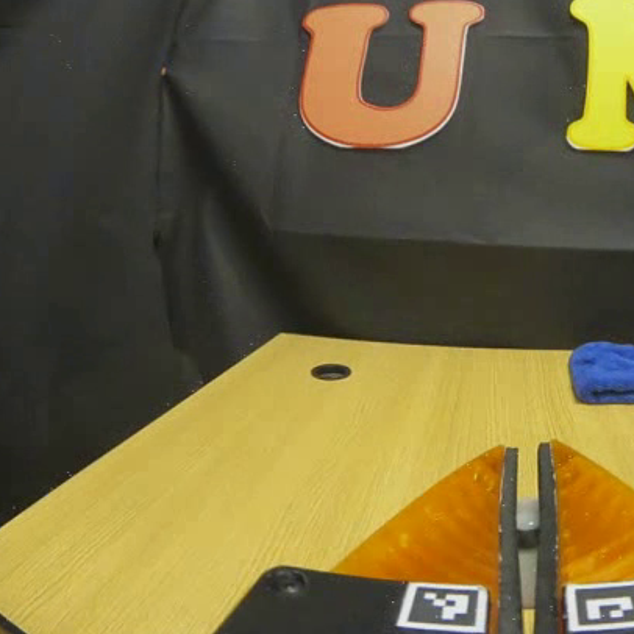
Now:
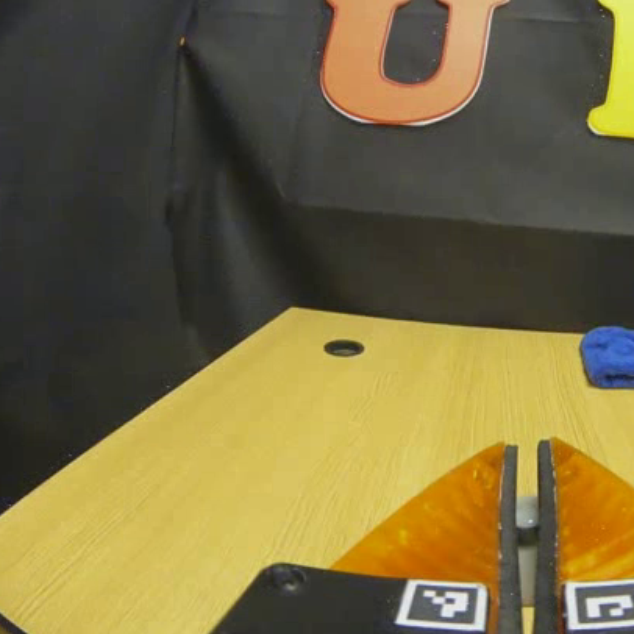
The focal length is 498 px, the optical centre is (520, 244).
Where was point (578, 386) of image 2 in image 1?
[565, 403]
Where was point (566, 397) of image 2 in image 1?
[552, 414]
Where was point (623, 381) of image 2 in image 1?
[611, 397]
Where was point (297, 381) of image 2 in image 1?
[284, 405]
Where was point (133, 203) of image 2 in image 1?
[122, 232]
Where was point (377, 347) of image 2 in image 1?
[364, 370]
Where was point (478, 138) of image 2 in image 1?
[458, 158]
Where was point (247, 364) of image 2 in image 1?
[236, 389]
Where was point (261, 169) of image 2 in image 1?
[246, 195]
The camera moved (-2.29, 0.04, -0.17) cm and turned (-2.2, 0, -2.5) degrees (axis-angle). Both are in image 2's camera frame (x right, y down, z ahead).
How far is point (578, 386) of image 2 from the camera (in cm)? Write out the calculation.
Same point in image 1: (565, 403)
Lens distortion: too large to triangulate
Estimated depth ≈ 55.2 cm
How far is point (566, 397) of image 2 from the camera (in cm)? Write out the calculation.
Same point in image 1: (552, 414)
Lens distortion: too large to triangulate
Estimated depth ≈ 52.0 cm
